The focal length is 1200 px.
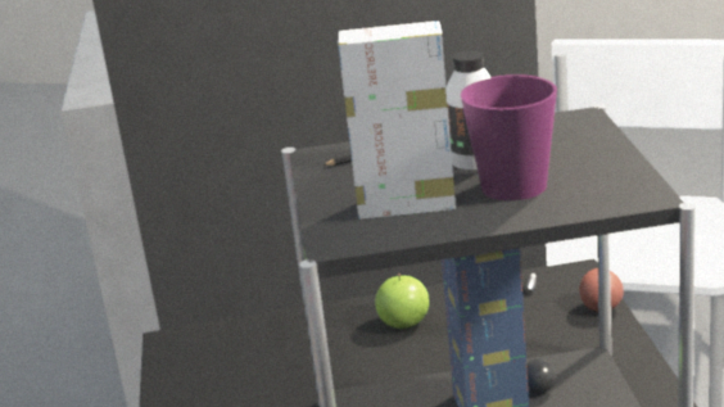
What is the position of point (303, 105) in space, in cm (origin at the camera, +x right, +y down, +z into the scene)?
(-9.0, -15.1, 185.4)

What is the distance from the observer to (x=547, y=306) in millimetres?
1584

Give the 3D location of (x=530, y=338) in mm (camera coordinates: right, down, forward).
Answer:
(214, 171, 1518)

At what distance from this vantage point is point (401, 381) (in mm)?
1432

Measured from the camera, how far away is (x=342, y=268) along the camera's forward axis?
106.4 centimetres

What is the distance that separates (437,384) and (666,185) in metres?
0.425

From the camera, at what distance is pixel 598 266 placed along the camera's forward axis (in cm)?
140.2

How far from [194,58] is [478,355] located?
2.419 ft

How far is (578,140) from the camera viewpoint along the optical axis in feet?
4.066

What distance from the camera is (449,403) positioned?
1381 mm

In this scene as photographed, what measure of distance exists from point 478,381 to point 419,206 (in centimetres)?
27.6

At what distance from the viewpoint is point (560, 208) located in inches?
43.39

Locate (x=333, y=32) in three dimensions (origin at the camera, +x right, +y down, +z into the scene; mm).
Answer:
(-44, -258, 1812)

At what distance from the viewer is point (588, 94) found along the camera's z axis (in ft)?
9.137

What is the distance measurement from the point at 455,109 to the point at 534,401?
0.384 m

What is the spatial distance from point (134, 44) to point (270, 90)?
0.214 meters

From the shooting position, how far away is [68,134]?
8.572 feet

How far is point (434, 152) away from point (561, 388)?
1.384 ft
